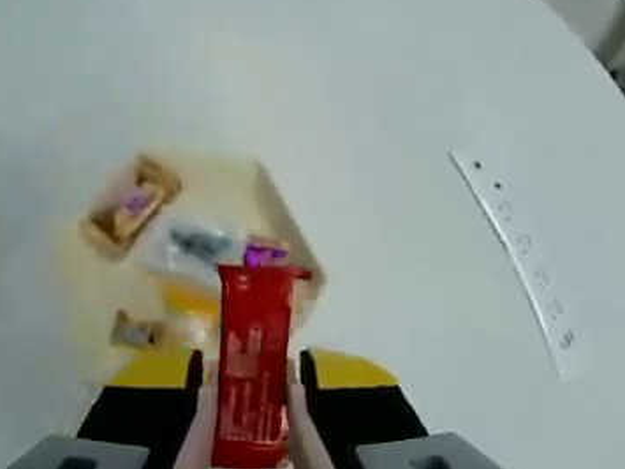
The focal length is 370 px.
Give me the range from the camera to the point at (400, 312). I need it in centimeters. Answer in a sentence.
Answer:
Looking through the camera, the point at (400, 312) is about 32.5 centimeters away.
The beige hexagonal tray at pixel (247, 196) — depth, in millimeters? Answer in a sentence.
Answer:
The distance from the camera to the beige hexagonal tray at pixel (247, 196) is 325 millimeters.
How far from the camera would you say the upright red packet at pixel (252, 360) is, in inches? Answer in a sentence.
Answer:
The upright red packet at pixel (252, 360) lies at roughly 5.1 inches from the camera.
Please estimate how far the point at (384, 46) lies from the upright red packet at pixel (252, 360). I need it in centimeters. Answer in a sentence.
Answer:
A straight line from the point at (384, 46) to the upright red packet at pixel (252, 360) would be 44.6 centimeters long.
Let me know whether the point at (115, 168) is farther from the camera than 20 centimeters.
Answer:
yep
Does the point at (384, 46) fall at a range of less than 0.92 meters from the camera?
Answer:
yep
